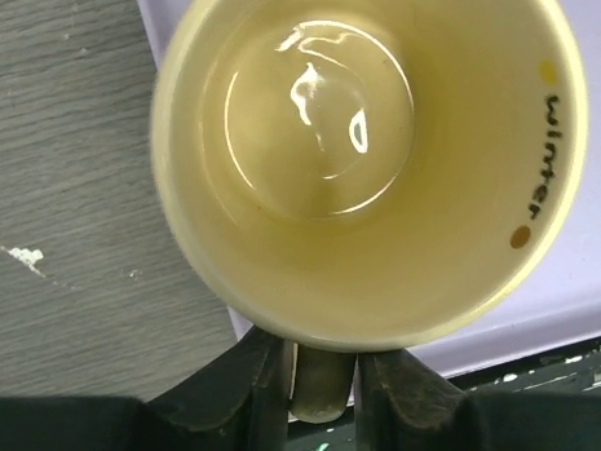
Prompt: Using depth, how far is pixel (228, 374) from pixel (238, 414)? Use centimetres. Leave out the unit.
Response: 2.1

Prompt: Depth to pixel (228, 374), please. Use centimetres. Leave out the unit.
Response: 9.0

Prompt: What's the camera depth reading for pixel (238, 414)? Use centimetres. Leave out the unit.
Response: 6.9

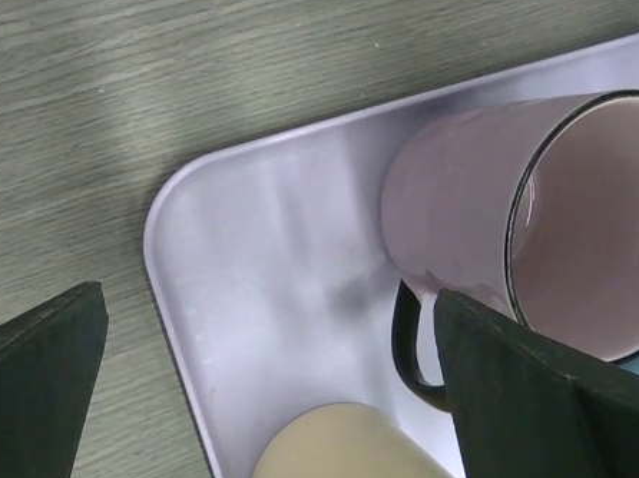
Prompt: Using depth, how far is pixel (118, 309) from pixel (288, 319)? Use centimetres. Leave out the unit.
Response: 7.0

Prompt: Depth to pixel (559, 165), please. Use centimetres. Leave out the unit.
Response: 24.1

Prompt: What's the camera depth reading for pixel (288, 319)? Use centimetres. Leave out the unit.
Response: 23.8

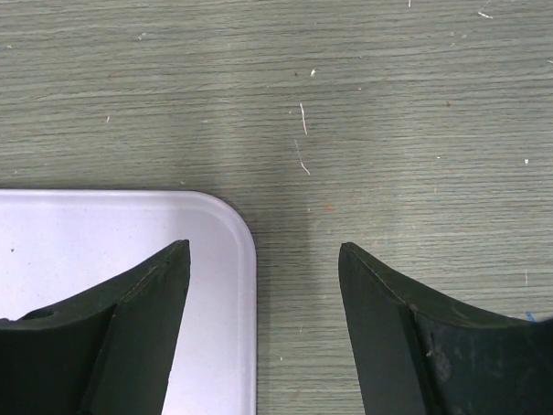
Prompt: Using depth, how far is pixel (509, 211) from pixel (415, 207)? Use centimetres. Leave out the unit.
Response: 5.1

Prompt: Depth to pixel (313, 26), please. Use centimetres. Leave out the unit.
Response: 19.0

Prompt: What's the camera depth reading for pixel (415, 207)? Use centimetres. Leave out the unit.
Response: 19.5

